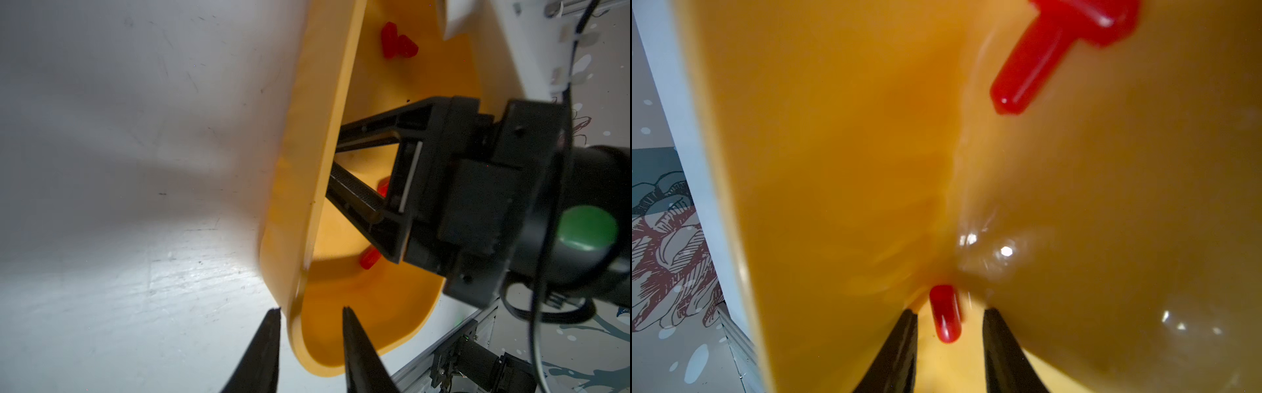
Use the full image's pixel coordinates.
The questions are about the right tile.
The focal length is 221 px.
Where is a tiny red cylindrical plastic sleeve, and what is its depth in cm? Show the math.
Pixel: (944, 315)
Edges: (933, 316), (960, 311)
Span in the image = sqrt((960 - 933)^2 + (316 - 311)^2) = 27 px
Real span: about 1.3 cm
Distance from the camera = focal length * real span / span in the image = 221 * 1.3 / 27 = 10.6 cm
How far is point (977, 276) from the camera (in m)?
0.094
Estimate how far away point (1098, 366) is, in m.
0.075
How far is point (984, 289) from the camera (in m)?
0.094
